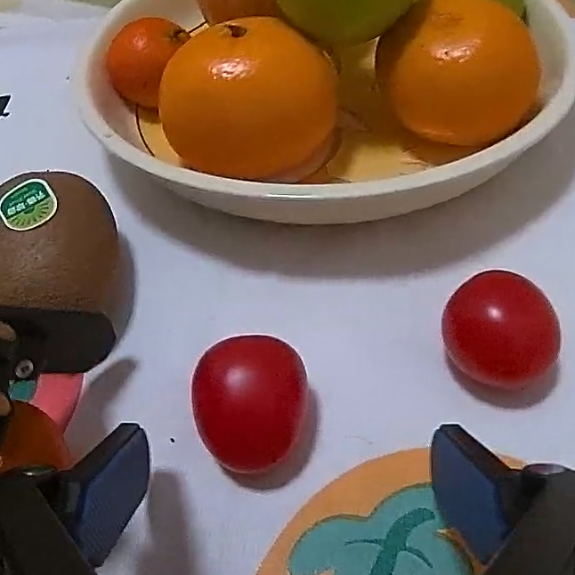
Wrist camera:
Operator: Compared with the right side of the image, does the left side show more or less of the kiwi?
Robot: more
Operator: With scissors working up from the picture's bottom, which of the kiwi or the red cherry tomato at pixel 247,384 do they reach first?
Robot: the red cherry tomato
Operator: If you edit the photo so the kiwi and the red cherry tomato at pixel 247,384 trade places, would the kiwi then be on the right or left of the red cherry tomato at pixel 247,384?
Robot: right
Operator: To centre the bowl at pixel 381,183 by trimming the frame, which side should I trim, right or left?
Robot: left
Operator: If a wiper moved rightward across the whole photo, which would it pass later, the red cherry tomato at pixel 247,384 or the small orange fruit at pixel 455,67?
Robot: the small orange fruit
